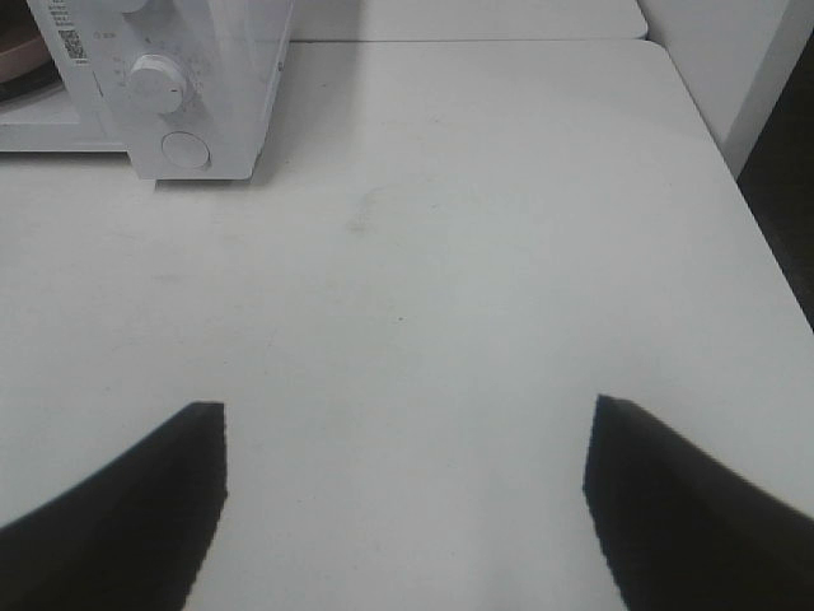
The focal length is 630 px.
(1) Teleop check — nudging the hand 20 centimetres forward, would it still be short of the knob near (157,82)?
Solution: yes
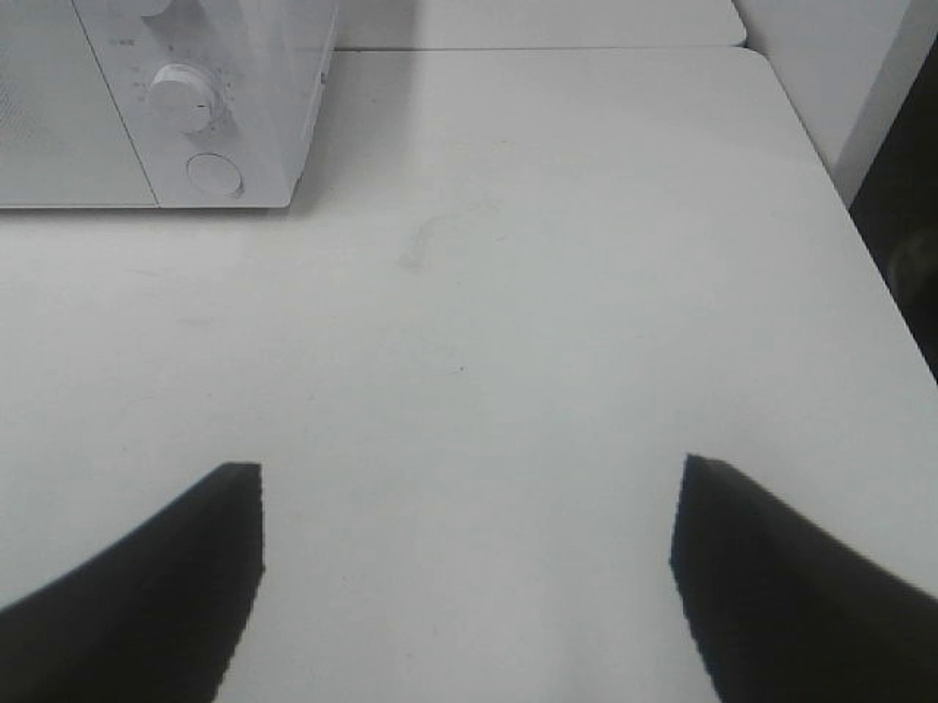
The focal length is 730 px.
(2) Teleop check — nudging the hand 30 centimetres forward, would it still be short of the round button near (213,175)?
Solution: yes
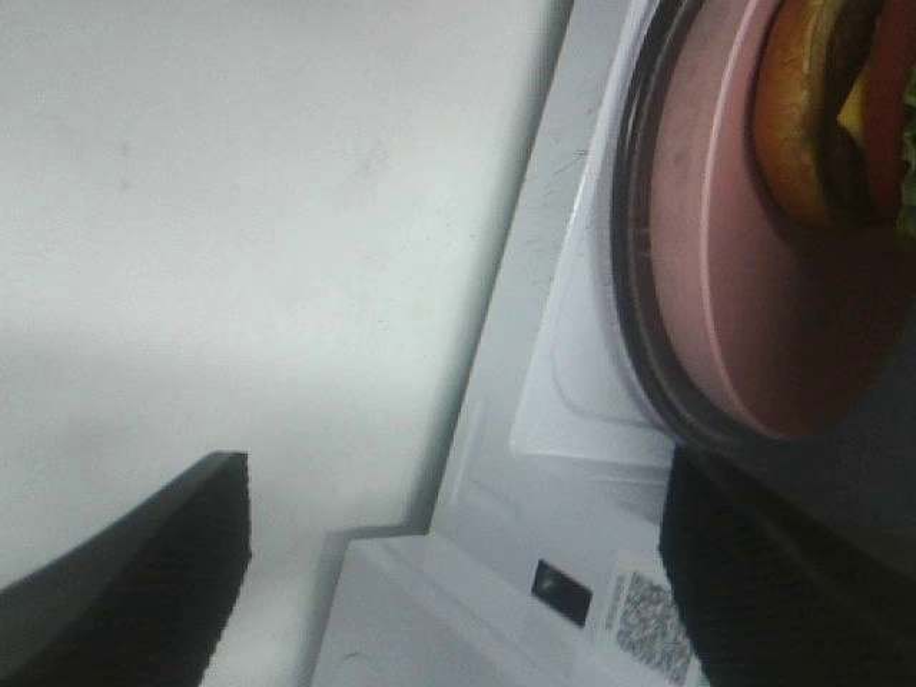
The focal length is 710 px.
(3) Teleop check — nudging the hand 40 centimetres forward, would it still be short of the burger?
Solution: no
